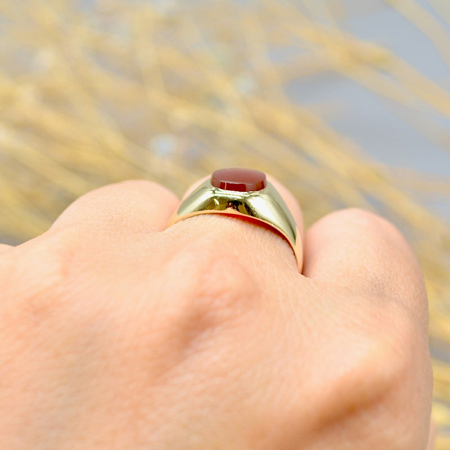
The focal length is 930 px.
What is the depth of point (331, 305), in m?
0.13
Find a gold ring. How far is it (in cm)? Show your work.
Pixel: (243, 202)
Edges: (197, 188), (295, 220)
Size in pixels = √((295 − 197)² + (220 − 188)²) = 103 px
True size ≈ 1.6 cm
Distance from the camera = focal length × true size / size in pixels = 930 × 1.6 / 103 = 14.4 cm
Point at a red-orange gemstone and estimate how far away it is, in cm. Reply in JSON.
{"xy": [239, 179], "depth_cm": 14.5}
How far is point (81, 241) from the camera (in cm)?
13.4
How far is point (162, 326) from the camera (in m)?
0.12
